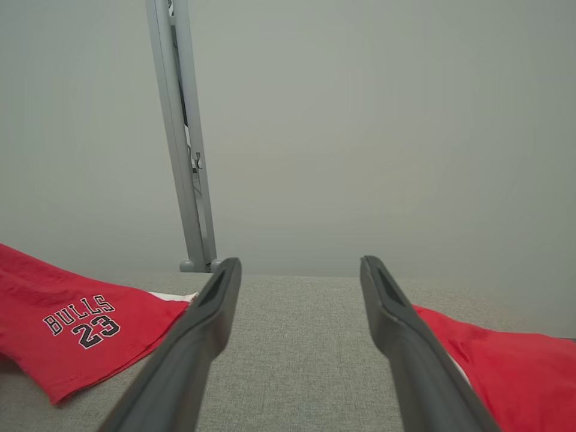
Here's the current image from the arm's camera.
Q1. What's the as-the-crow-flies distance from the garment @ (33,300) to the point at (275,264)? Tell me briefly.
A1. Roughly 0.479 m in a straight line.

